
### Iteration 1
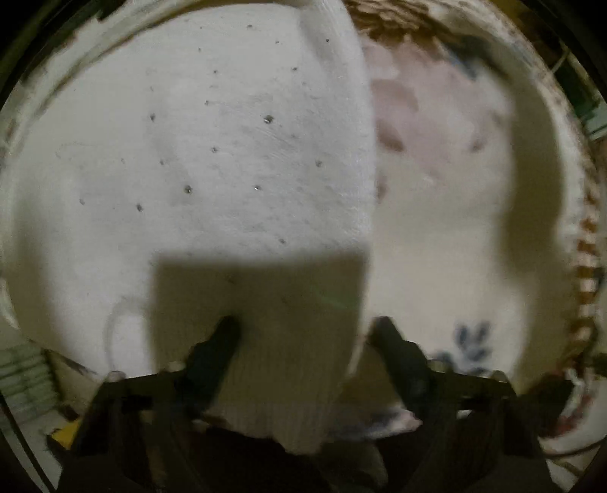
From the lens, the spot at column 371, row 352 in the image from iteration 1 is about 9.3 centimeters away.

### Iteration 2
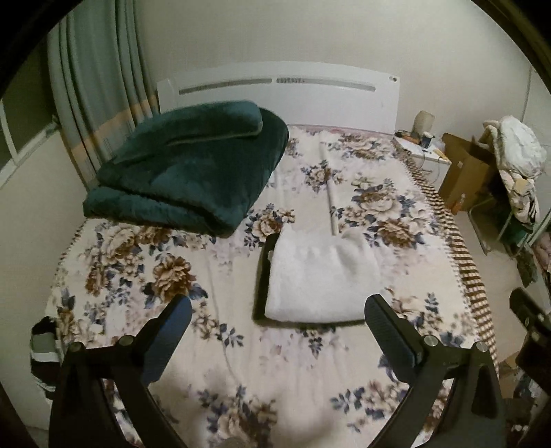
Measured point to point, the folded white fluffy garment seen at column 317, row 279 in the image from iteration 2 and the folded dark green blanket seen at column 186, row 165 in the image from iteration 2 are 56.3 centimeters apart.
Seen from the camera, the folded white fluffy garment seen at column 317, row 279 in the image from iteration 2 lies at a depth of 45.4 centimeters.
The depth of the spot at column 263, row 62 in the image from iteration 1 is 7.6 centimeters.
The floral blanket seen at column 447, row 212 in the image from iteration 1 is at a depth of 8.7 centimeters.
